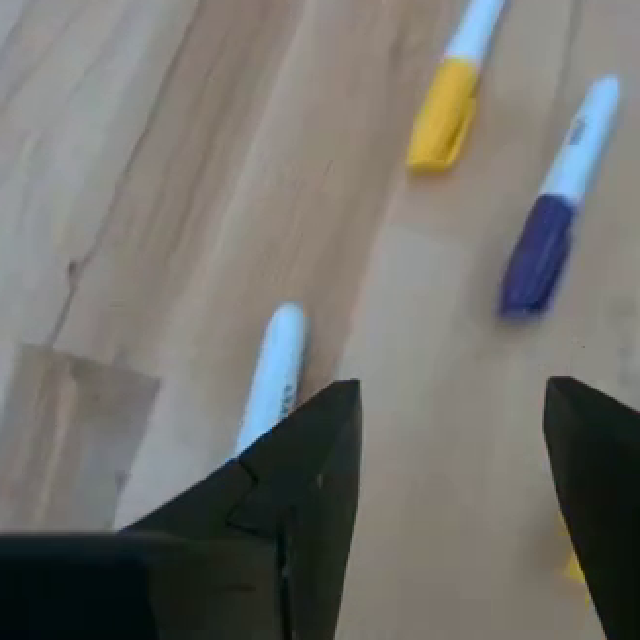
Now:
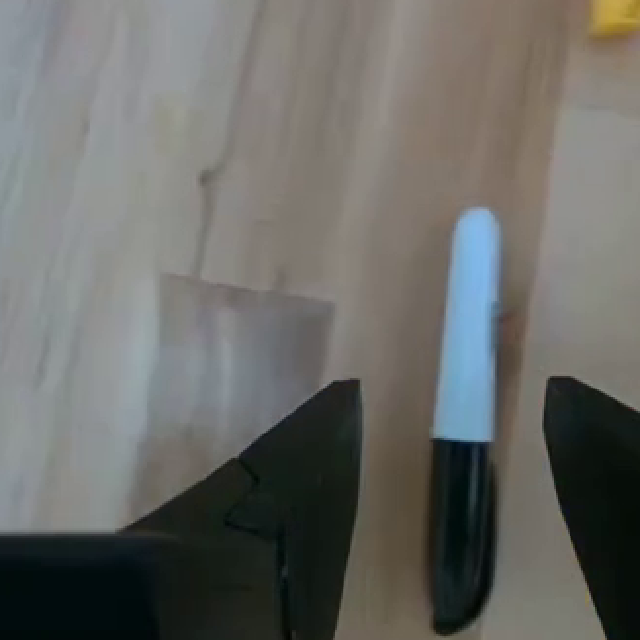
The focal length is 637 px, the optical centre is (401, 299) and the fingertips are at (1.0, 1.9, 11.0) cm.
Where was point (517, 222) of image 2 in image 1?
[328, 318]
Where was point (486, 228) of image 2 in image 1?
[293, 320]
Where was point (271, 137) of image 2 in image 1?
[134, 236]
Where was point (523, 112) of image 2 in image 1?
[346, 228]
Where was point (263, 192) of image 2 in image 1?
[119, 281]
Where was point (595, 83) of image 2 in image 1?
[412, 208]
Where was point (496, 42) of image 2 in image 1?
[332, 169]
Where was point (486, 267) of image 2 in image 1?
[287, 353]
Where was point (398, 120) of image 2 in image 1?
[240, 228]
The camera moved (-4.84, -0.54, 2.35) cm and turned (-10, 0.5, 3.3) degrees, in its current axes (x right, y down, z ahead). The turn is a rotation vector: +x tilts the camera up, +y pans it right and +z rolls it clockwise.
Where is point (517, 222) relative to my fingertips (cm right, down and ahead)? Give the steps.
Match in image 1: (328, 318)
Lens distortion: small
Corrected for the turn = (328, 318) rotated by (10, -0.5, -3.3) degrees = (320, 211)
Disparity in x = 320 - 517 = -197 px
Pixels from centre = 320 - 401 = -81 px
Depth = (focal length * move right - pixels from centre * move ahead) / disparity = (637 * (-4.84) - (-81) * 2.35) / (-197) = (-3083.08 - (-190.35)) / (-197) = -2892.73 / (-197) = 14.7 cm
Right of the camera = (x - centre x) * depth / focal length = (517 - 401) * 14.7 / 637 = 2.7 cm
Down from the camera = (y - centre y) * depth / focal length = (222 - 299) * 14.7 / 637 = -1.8 cm
Offset = (right, down, depth) - fingertips = (2.7, -1.8, 14.7) - (1.0, 1.9, 11.0) = (1.7, -3.7, 3.7) cm
Would the fingertips close on that exact spot? no
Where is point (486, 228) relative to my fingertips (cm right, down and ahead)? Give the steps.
Match in image 1: (293, 320)
Lens distortion: small
Corrected for the turn = (293, 320) rotated by (10, -0.5, -3.3) degrees = (284, 215)
Disparity in x = 284 - 486 = -202 px
Pixels from centre = 284 - 401 = -117 px
Depth = (focal length * move right - pixels from centre * move ahead) / disparity = (637 * (-4.84) - (-117) * 2.35) / (-202) = (-3083.08 - (-274.95)) / (-202) = -2808.13 / (-202) = 13.9 cm
Right of the camera = (x - centre x) * depth / focal length = (486 - 401) * 13.9 / 637 = 1.9 cm
Down from the camera = (y - centre y) * depth / focal length = (228 - 299) * 13.9 / 637 = -1.5 cm
Offset = (right, down, depth) - fingertips = (1.9, -1.5, 13.9) - (1.0, 1.9, 11.0) = (0.9, -3.4, 2.9) cm
Would the fingertips close on that exact spot? no
